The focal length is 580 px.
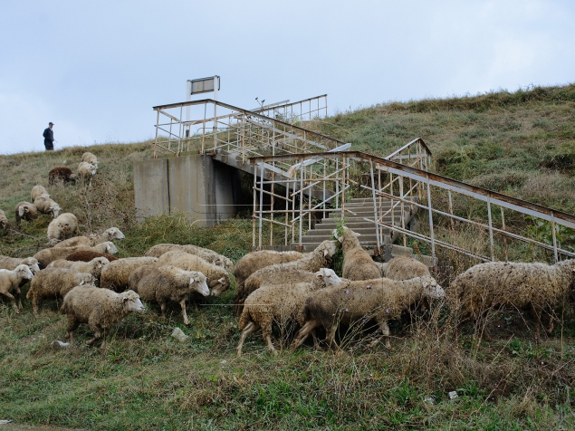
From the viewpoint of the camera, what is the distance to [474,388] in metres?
6.39

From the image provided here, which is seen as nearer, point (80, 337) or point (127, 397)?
point (127, 397)

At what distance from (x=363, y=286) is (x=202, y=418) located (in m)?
2.91

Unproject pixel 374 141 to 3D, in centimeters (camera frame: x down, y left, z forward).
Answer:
(-284, -335, 2240)

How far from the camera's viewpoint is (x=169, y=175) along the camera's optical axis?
17.8 m

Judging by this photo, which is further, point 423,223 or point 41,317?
point 423,223

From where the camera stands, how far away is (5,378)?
8405mm

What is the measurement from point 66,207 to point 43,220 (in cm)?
151

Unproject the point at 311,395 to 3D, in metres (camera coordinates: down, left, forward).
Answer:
(2.04, -0.28, 6.60)

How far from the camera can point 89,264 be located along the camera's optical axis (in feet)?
40.5

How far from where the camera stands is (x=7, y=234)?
19.8 metres

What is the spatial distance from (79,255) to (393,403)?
375 inches

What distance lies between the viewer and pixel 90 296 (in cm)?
974

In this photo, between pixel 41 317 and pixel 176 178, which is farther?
pixel 176 178

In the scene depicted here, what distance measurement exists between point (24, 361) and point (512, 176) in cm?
1372

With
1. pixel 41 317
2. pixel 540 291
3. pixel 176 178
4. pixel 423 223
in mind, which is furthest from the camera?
pixel 176 178

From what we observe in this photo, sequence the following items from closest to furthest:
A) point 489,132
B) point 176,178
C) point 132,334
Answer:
point 132,334
point 176,178
point 489,132

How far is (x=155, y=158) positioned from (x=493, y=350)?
13208mm

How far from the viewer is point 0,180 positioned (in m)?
28.3

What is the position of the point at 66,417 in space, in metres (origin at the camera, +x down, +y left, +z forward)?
(2.43, 2.65, 6.97)

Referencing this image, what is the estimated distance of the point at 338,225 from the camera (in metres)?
11.2

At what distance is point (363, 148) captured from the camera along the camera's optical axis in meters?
21.2

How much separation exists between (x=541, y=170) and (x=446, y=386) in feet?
42.1
